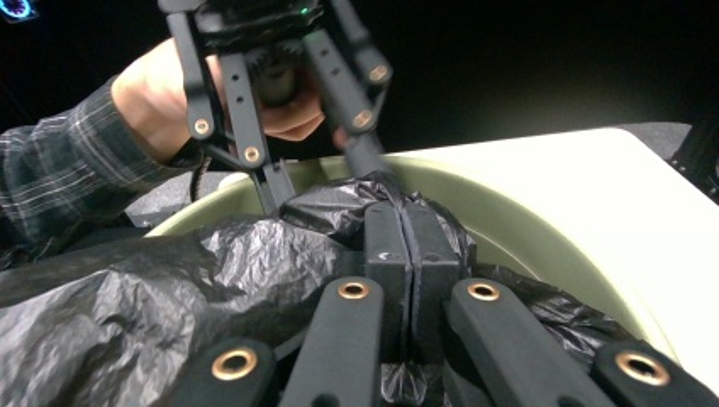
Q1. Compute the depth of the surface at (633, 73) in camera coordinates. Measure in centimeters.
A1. Close to 123.3 centimeters.

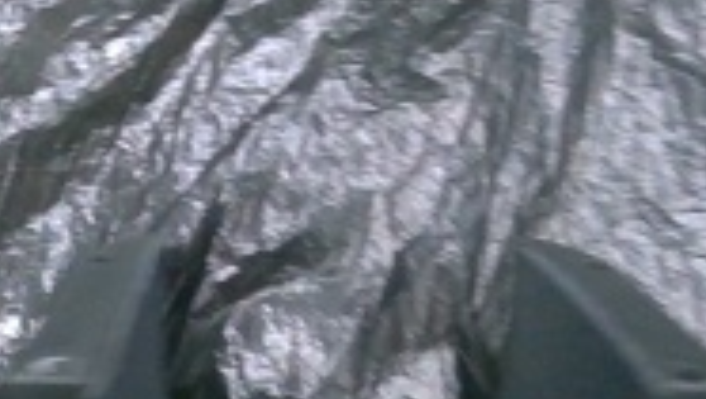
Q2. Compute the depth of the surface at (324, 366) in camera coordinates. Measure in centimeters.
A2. Close to 10.5 centimeters.

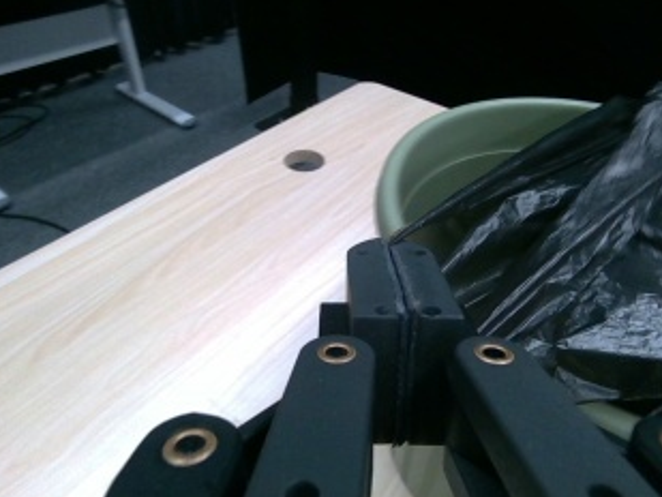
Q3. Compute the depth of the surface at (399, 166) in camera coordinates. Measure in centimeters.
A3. Close to 21.6 centimeters.

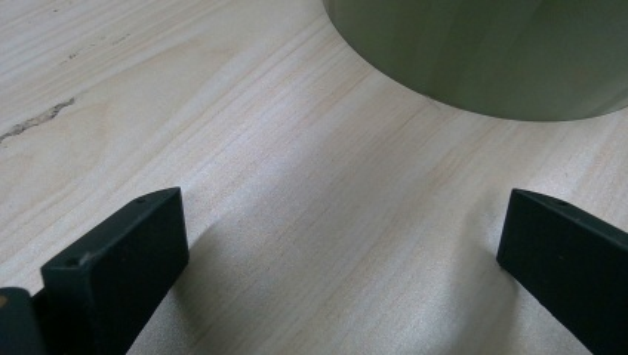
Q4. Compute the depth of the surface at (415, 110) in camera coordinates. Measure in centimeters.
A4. Close to 12.1 centimeters.

